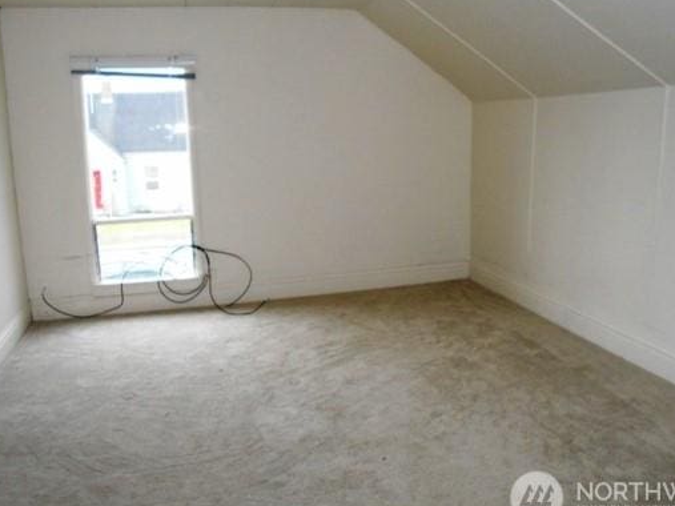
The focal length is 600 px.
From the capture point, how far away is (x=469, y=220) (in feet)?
17.8

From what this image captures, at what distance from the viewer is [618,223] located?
3.59m

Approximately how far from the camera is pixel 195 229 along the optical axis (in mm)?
4799

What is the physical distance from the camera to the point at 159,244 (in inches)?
191

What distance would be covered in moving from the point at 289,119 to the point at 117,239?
1652mm

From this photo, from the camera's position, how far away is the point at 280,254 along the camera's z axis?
5.00 meters

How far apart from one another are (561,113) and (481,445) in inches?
94.9

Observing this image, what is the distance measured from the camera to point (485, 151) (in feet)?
16.6

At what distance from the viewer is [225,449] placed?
9.00 ft

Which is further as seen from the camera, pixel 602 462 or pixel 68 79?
pixel 68 79

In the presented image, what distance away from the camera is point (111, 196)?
468 centimetres

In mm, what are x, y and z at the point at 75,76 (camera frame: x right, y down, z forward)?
(-1909, -1285, 4386)

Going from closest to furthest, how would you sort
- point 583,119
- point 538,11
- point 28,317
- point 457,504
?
point 457,504, point 538,11, point 583,119, point 28,317

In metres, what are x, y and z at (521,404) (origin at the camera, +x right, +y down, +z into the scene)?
(0.93, 0.76, 3.05)

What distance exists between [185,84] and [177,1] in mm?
596

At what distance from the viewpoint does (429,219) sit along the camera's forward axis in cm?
531

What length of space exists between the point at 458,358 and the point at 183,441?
1.69 m

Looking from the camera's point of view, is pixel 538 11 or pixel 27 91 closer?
pixel 538 11

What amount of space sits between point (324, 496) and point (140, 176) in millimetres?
3156

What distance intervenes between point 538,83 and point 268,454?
9.65 ft

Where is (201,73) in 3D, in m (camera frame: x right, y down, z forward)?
(-1.03, -1.37, 4.58)

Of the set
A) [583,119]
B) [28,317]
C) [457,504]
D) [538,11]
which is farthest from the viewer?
[28,317]

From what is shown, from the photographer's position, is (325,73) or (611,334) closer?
(611,334)
